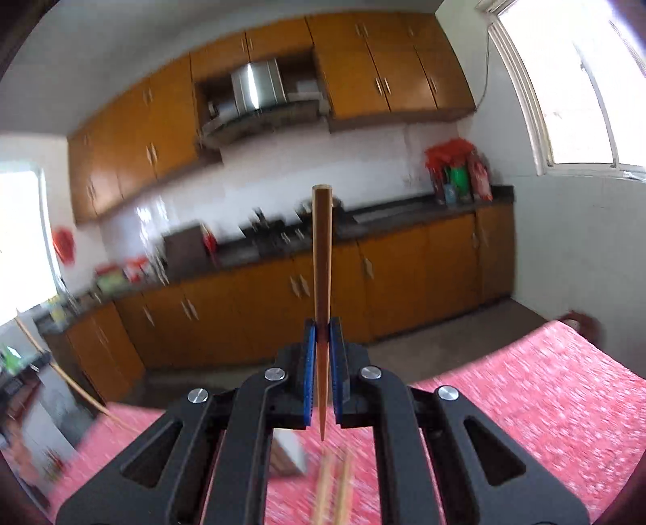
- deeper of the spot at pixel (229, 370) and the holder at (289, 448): The spot at pixel (229, 370).
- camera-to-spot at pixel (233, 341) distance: 146 cm.
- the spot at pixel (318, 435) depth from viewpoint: 34 cm.
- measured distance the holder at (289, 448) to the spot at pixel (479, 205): 157 cm.
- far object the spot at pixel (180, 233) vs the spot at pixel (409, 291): The spot at pixel (180, 233).
